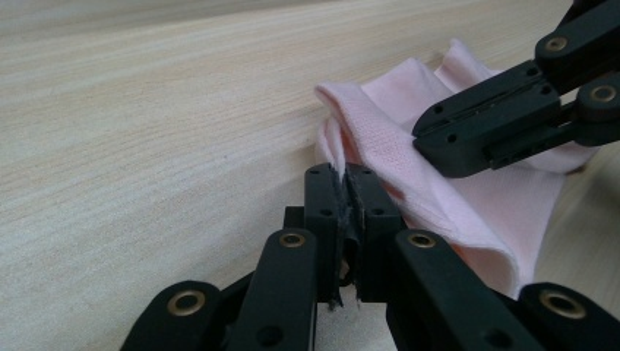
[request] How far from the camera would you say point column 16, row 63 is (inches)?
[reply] about 4.3 in
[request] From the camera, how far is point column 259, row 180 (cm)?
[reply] about 11.3 cm
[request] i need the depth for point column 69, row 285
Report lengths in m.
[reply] about 0.081 m
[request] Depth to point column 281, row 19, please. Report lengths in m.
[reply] about 0.168 m
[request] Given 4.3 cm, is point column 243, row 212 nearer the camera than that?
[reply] no
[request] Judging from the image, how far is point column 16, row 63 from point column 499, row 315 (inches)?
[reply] about 6.1 in
